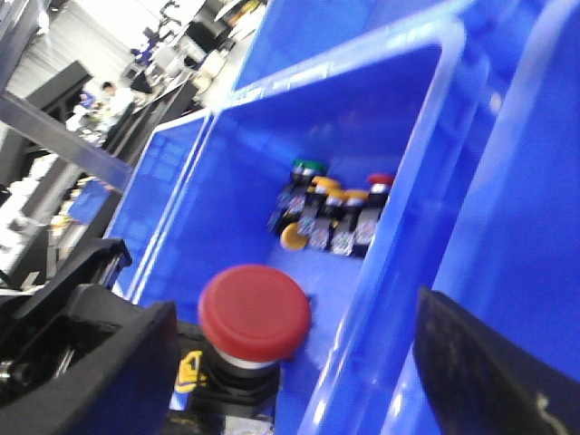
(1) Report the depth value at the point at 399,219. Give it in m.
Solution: 0.221
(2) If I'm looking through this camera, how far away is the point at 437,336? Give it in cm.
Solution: 10.2
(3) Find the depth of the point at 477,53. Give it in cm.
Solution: 24.5
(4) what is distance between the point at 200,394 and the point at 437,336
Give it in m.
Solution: 0.099
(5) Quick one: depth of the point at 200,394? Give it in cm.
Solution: 16.3
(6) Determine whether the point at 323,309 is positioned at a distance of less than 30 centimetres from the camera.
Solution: Nope
